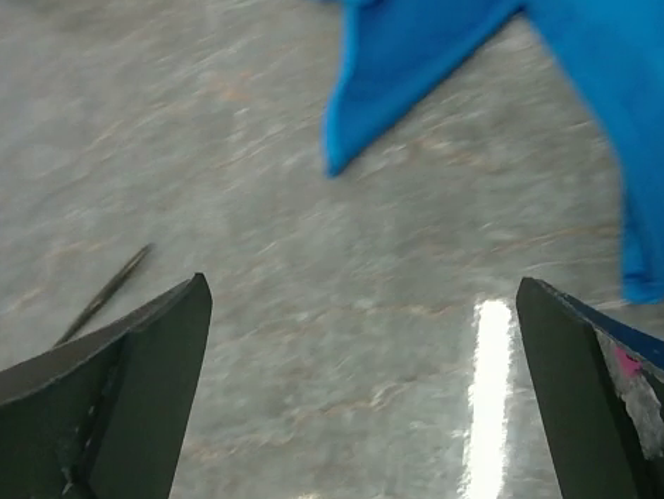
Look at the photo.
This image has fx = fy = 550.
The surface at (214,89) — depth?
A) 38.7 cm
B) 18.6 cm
A) 38.7 cm
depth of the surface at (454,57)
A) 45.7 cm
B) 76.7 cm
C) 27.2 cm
C) 27.2 cm
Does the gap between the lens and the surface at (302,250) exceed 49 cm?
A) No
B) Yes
A) No
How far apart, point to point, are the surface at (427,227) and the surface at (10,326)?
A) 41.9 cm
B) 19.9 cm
A) 41.9 cm
